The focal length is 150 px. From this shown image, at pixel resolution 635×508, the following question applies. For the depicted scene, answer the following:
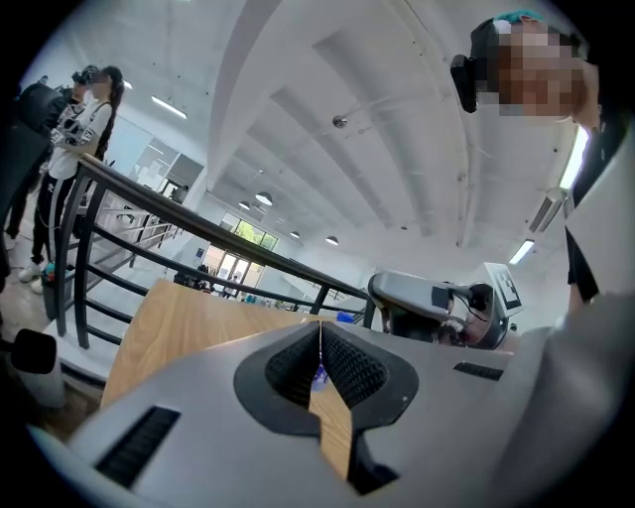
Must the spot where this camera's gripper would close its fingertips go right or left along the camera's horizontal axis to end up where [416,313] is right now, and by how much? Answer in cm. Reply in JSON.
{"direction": "right", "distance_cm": 9.4}

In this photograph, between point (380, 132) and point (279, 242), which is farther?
point (279, 242)

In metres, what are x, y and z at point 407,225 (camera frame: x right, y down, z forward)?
(3.407, -0.991, 5.224)

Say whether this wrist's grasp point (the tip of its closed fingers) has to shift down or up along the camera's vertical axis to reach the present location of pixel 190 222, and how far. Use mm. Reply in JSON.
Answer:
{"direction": "up", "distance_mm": 183}

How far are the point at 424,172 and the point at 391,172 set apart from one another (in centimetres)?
81.8

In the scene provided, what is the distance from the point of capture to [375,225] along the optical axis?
258.23 inches

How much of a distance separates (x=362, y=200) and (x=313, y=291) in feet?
16.91

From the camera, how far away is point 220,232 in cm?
65.3

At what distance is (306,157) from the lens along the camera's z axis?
3.98 m

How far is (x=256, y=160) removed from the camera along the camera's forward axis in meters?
4.71

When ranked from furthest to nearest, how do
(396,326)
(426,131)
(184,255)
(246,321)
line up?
(184,255) > (426,131) > (246,321) > (396,326)

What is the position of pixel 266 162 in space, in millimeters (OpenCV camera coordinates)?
(-1848, -3172, 4699)

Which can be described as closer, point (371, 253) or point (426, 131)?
point (426, 131)

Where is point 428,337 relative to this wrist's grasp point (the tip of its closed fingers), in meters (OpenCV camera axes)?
(0.119, 0.047, 0.027)

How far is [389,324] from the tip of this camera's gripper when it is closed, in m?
0.10

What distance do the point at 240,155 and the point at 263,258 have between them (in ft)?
19.07

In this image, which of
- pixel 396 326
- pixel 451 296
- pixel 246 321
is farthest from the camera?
pixel 246 321

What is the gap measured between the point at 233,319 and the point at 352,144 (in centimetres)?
394.9

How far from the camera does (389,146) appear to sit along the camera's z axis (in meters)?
2.49

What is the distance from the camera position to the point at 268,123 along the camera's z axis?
311.6 centimetres

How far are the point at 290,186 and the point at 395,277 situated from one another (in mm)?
6337

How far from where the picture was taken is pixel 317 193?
221.36 inches

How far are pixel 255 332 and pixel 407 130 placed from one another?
3.56 m

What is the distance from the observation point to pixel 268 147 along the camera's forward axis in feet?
13.14

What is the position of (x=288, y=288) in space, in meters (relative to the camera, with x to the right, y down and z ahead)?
(-1.701, 2.071, 8.179)

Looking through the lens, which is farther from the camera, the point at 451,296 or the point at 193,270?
the point at 193,270

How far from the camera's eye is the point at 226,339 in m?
0.36
